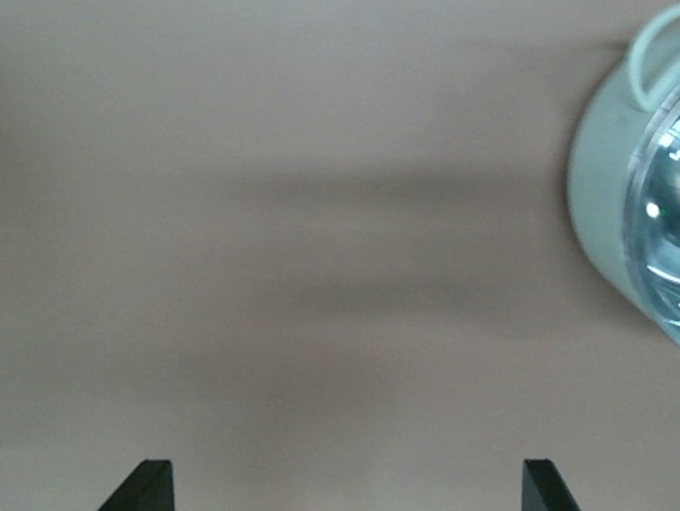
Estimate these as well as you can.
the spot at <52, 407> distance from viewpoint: 60.0 cm
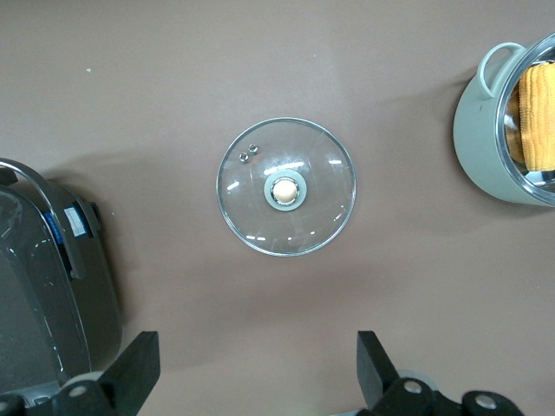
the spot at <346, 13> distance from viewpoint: 54.3 cm
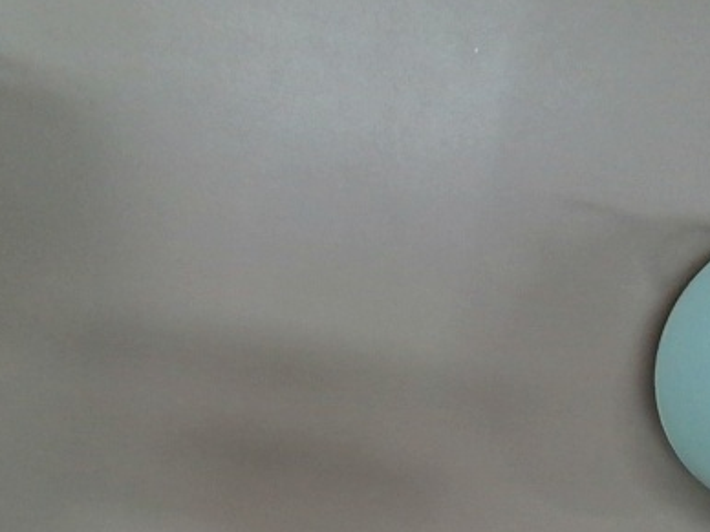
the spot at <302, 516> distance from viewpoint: 60.9 cm
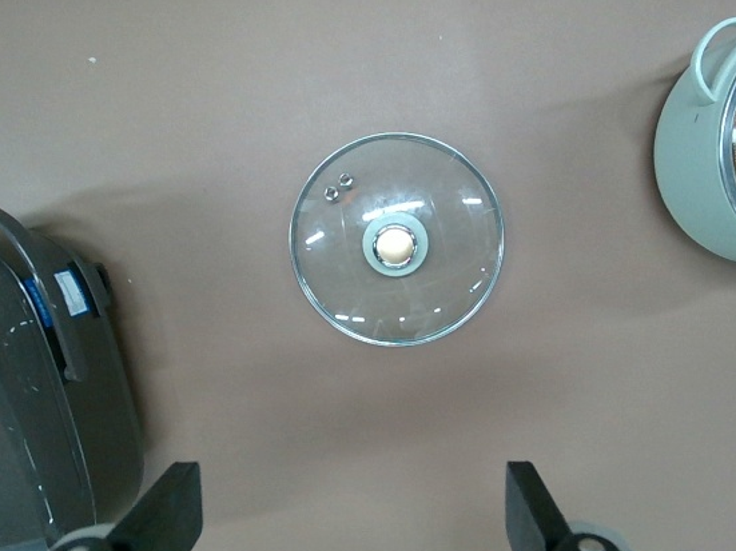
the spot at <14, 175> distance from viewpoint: 59.2 cm
